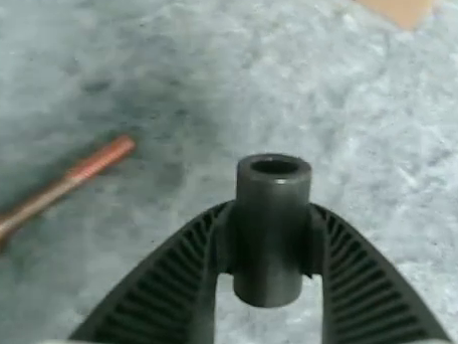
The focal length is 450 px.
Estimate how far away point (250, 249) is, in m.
0.11
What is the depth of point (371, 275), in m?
0.10
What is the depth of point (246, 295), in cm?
11.9
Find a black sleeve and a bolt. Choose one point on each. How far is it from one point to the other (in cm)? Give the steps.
Black sleeve: pixel (272, 221), depth: about 11.1 cm
Bolt: pixel (46, 194), depth: about 19.0 cm
Gap across the image: about 9.8 cm
Depth gap = 19.0 - 11.1 = 7.9 cm
Total distance = sqrt(gap across the image^2 + depth gap^2) = sqrt(9.8^2 + 7.9^2) = 12.6 cm
